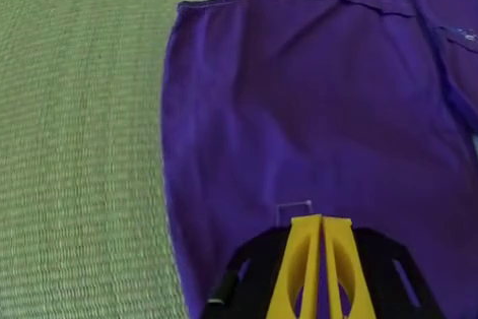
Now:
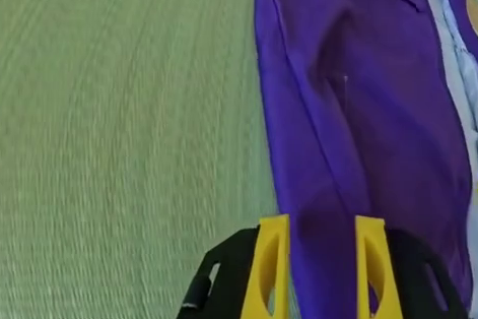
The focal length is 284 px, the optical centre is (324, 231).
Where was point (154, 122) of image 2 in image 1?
[108, 127]
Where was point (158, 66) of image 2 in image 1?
[108, 76]
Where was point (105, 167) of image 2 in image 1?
[71, 175]
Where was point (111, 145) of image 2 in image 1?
[74, 156]
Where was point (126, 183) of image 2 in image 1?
[89, 186]
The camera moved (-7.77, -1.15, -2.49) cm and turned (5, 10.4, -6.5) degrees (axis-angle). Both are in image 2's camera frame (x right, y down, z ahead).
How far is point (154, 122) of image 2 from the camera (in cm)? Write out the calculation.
Same point in image 1: (108, 127)
Lens distortion: too large to triangulate
Depth by eye ≈ 19.5 cm
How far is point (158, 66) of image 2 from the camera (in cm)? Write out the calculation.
Same point in image 1: (108, 76)
Lens distortion: too large to triangulate
Depth by eye ≈ 19.8 cm
